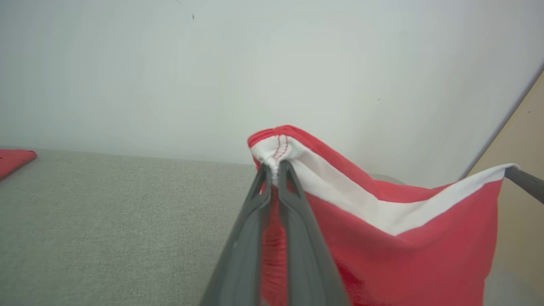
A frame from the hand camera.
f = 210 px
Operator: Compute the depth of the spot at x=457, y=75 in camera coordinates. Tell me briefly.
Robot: Close to 0.720 meters.
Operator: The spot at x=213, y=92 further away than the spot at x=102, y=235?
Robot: yes
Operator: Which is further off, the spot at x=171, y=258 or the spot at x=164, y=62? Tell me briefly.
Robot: Probably the spot at x=164, y=62.
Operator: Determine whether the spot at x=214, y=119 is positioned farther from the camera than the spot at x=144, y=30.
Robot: yes
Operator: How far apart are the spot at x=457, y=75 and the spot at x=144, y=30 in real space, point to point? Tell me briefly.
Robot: Estimated: 1.002 meters.
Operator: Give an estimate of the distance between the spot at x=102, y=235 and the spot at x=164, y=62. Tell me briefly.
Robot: It comes to 0.363 meters.
